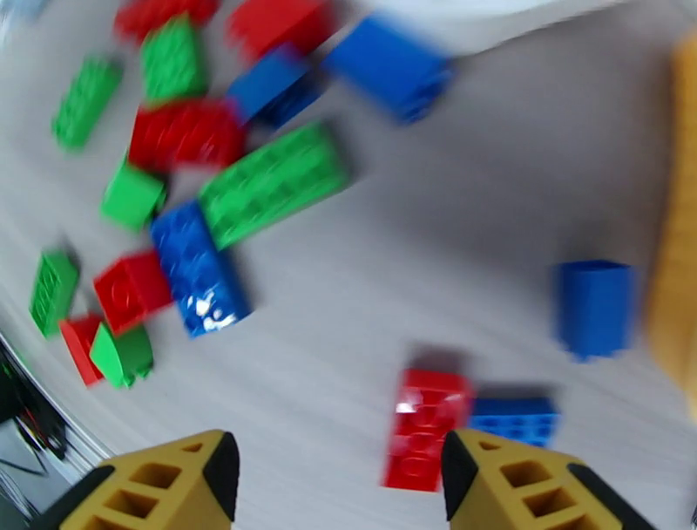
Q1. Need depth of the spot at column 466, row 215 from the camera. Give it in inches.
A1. Maybe 6.3 inches.

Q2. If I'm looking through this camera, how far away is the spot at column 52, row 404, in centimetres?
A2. 24.7 centimetres from the camera.

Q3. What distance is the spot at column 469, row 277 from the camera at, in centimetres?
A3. Somewhere near 16.3 centimetres.

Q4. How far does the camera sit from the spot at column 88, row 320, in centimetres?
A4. Estimated at 19.8 centimetres.

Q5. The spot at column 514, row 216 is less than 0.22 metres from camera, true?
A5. Yes.

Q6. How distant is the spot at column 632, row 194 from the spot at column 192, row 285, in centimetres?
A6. Approximately 22.8 centimetres.

